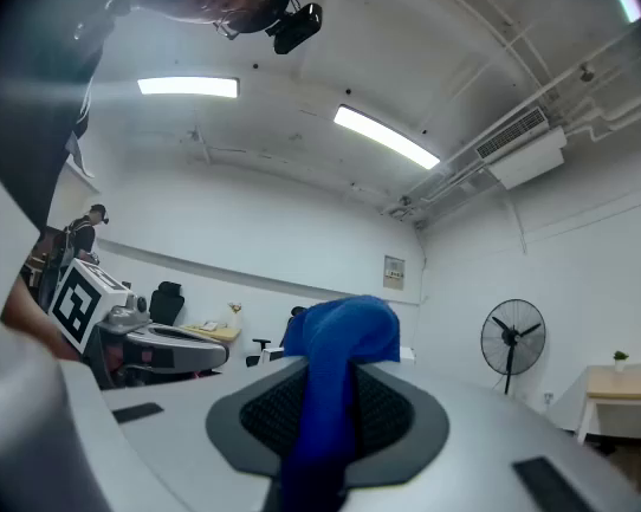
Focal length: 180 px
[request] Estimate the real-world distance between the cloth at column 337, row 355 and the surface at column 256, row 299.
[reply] around 8.0 ft
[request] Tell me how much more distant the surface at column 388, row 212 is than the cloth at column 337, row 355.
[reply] around 9.9 ft
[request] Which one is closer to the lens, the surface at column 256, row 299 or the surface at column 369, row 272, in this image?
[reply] the surface at column 256, row 299
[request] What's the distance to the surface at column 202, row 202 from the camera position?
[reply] around 7.7 ft
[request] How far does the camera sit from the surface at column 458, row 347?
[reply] around 6.2 ft
